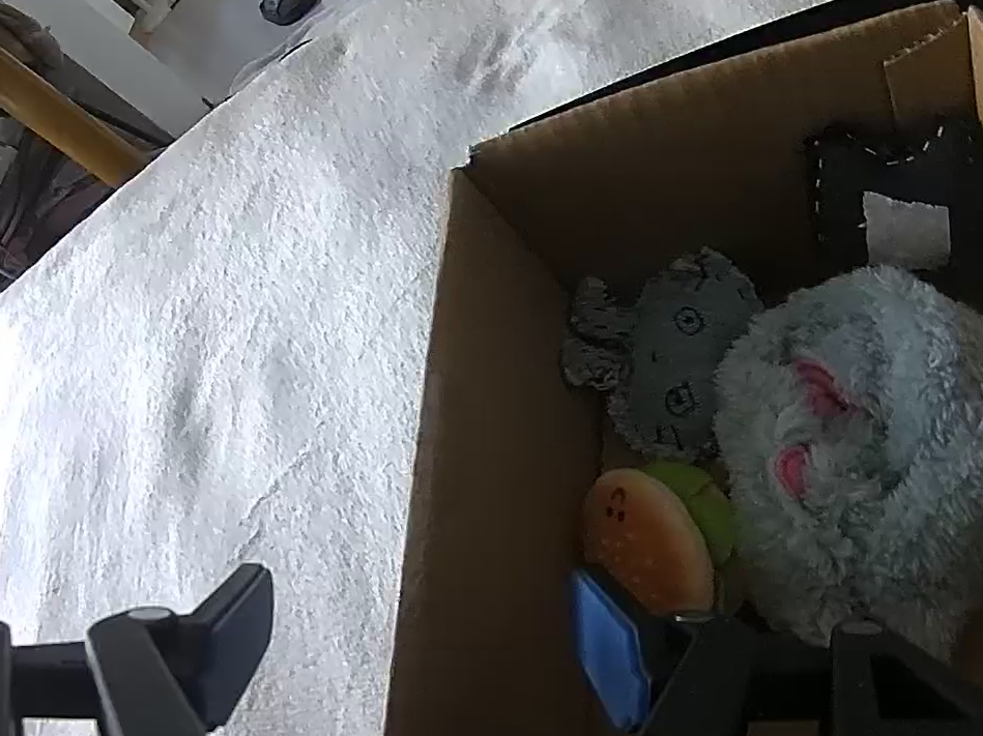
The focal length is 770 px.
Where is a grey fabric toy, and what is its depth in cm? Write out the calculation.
Pixel: (672, 349)
Opposite edges: (621, 437), (685, 255)
Size in the image = √((685 − 621)² + (437 − 255)²) = 193 px
Actual size ≈ 5.4 cm
Distance from the camera = focal length × actual size / size in the image = 770 × 5.4 / 193 = 21.5 cm
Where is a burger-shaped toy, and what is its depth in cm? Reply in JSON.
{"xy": [652, 546], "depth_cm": 16.4}
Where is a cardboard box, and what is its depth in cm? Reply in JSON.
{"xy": [496, 370], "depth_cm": 18.1}
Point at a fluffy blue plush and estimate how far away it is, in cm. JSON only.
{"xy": [868, 452], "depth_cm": 13.0}
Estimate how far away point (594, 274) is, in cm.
21.8
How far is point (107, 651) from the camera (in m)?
0.086
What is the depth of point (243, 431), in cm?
35.9
